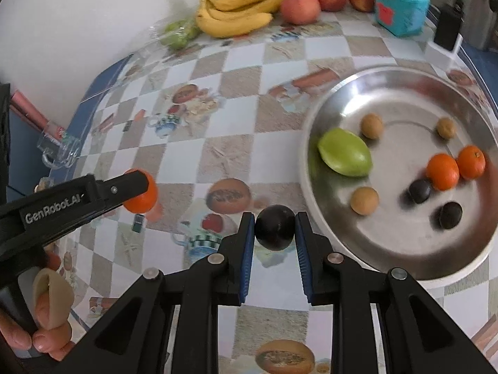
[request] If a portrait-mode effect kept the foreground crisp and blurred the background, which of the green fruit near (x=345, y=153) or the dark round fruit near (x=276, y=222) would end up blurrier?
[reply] The green fruit
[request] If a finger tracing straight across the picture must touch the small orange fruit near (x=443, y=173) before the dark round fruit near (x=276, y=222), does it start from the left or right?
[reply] Right
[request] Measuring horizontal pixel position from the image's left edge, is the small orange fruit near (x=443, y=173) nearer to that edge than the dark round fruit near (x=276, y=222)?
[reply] No
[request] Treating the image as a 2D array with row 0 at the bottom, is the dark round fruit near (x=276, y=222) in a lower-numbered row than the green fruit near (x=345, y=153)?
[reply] Yes
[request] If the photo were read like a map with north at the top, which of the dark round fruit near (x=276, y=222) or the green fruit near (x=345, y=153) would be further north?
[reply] The green fruit
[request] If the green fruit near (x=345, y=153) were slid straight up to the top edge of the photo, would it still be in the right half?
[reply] Yes
